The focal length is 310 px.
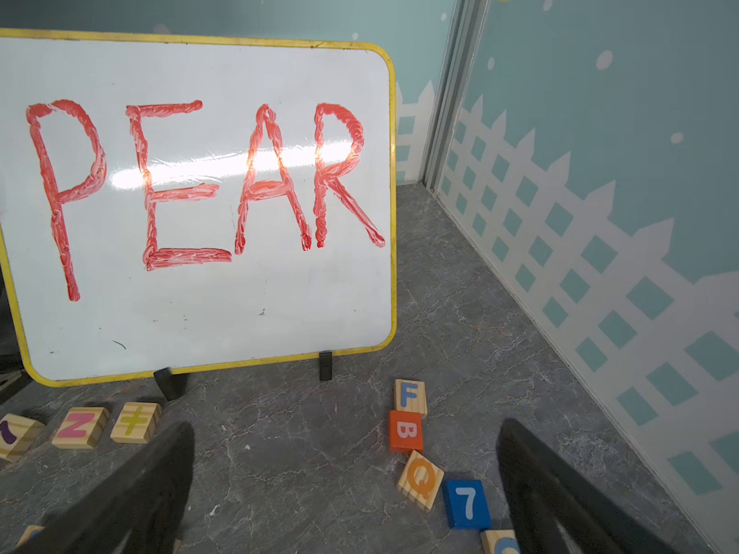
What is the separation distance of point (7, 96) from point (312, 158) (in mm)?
253

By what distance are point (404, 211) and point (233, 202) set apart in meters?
0.330

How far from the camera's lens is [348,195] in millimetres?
310

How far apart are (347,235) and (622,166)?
276mm

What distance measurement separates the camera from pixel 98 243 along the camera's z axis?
263mm

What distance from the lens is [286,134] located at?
0.286m

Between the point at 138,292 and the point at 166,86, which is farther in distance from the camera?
the point at 138,292

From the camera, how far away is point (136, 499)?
0.064 meters

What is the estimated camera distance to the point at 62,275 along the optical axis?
0.260 metres

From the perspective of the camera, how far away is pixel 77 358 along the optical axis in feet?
0.898

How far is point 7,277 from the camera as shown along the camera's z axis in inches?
9.78

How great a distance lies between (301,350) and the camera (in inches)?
12.84

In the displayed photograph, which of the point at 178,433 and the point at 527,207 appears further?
the point at 527,207

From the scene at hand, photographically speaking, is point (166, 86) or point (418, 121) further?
point (418, 121)

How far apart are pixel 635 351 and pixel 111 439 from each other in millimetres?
516

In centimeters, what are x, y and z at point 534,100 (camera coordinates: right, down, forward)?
(20.2, -20.5, 39.7)

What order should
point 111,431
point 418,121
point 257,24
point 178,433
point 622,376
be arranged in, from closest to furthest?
point 178,433 → point 111,431 → point 622,376 → point 257,24 → point 418,121

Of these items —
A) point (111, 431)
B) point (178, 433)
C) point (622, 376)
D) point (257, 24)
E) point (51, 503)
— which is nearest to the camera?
point (178, 433)

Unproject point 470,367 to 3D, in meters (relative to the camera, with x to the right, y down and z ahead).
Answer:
(0.113, 0.095, 0.366)

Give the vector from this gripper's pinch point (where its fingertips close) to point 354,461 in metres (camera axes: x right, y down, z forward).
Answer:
(-0.008, 0.108, 0.190)

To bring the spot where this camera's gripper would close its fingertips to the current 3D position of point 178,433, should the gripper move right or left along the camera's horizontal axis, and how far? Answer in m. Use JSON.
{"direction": "left", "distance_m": 0.051}

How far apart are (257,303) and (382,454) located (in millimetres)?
179

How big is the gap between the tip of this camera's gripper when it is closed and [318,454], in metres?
0.220

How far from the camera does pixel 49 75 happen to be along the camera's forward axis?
231 millimetres

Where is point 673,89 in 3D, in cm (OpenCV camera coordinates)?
(25.0, -14.5, 27.4)

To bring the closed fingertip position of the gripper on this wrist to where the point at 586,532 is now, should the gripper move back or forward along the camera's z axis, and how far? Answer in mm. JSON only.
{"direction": "back", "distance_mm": 34}

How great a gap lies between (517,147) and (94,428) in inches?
22.03
